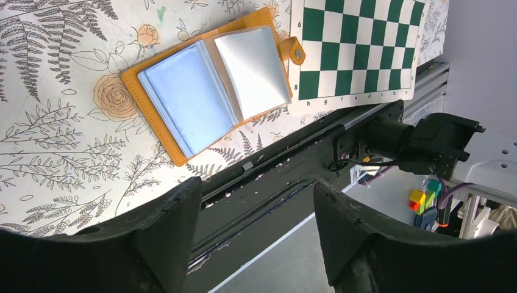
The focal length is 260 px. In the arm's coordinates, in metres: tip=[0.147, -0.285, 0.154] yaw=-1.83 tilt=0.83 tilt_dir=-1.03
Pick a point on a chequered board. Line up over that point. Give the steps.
Chequered board: pixel (360, 35)
Spot straight below the gripper: (172, 133)
Offset right in the picture ≈ 0.292 m
Offset up in the picture ≈ 0.104 m
Picture right, in the arm's axes = (cos(yaw), sin(yaw)) = (cos(-1.83), sin(-1.83)) = (-0.256, -0.967)
Picture up, in the arm's axes = (-sin(yaw), cos(yaw)) = (0.967, -0.256)
Move = offset right × picture right + offset up × picture up = 0.292 × (-0.256, -0.967) + 0.104 × (0.967, -0.256) = (0.026, -0.309) m
Target = tip + move = (0.147, -0.285) + (0.026, -0.309) = (0.173, -0.594) m
Distance to move = √(0.026² + (-0.309)²) = 0.310 m
Lined up to begin with (within 0.02 m)? 0.310 ≥ 0.02, so no
